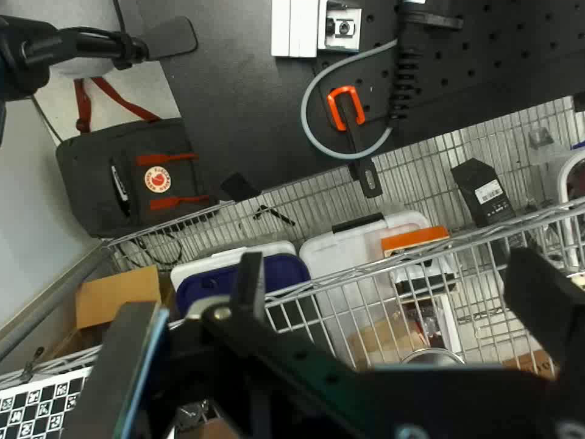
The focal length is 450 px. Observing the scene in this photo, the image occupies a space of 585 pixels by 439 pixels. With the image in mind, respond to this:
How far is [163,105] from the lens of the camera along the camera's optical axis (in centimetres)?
120.6

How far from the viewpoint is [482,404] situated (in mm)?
85

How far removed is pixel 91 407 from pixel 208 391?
0.037m

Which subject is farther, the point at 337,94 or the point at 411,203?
the point at 411,203

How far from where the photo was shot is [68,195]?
1179 millimetres

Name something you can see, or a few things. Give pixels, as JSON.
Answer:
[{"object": "wire shelf", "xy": [358, 271]}]

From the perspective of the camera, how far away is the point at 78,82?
1.203 m

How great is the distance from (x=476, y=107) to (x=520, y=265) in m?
0.337

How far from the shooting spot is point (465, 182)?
1.056 m

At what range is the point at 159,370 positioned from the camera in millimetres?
101

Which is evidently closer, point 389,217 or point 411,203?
point 389,217

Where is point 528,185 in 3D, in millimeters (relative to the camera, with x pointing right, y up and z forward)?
(622, 89, 1156)

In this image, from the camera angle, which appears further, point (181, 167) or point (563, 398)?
point (181, 167)

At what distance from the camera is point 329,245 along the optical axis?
3.214ft

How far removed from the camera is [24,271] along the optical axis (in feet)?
3.252

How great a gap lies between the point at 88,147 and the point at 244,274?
115.2cm

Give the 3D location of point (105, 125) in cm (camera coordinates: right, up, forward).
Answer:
(-50.6, 25.4, 123.7)
